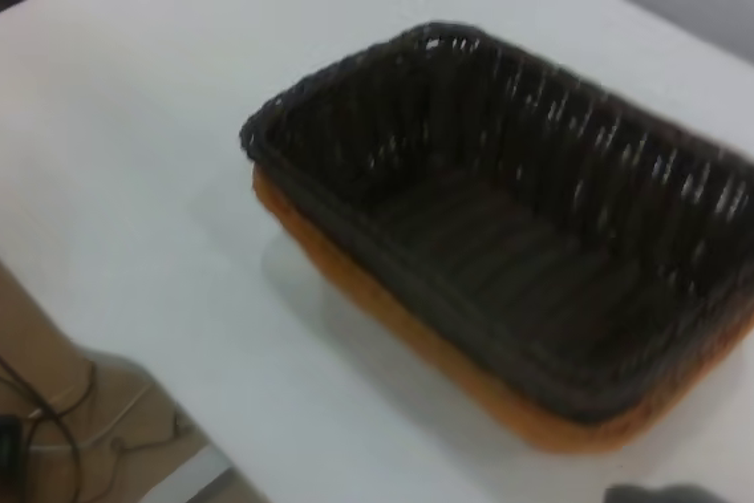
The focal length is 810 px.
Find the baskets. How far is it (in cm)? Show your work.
Pixel: (532, 280)
Edges: (347, 57), (716, 363)
Span in the image = sqrt((716 - 347)^2 + (363 - 57)^2) = 479 px
Actual span: about 30.7 cm
Distance = focal length * actual span / span in the image = 810 * 30.7 / 479 = 51.9 cm
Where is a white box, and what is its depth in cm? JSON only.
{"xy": [182, 486], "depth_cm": 135.9}
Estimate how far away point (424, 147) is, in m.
0.618
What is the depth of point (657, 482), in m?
0.484
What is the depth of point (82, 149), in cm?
68.4
